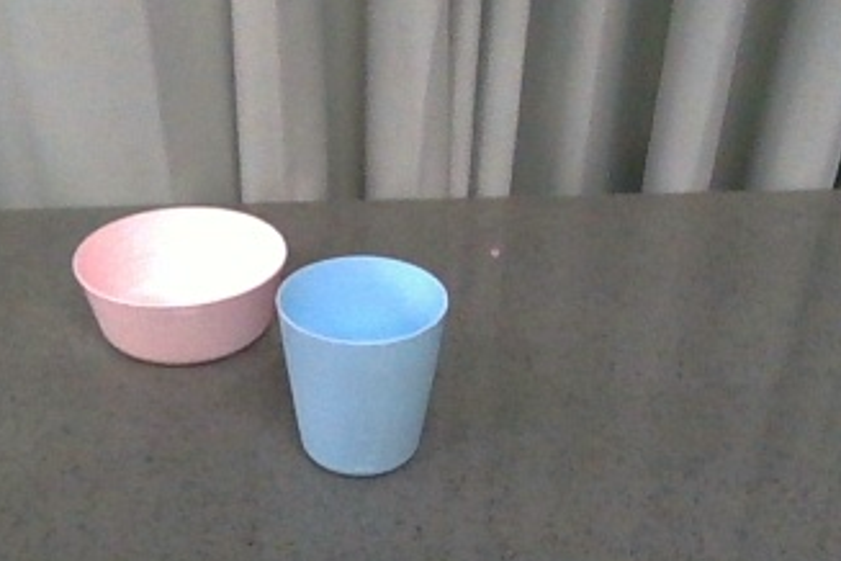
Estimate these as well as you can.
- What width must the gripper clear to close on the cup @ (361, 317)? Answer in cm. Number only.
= 6.5
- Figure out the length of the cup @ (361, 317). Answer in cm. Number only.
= 10.5
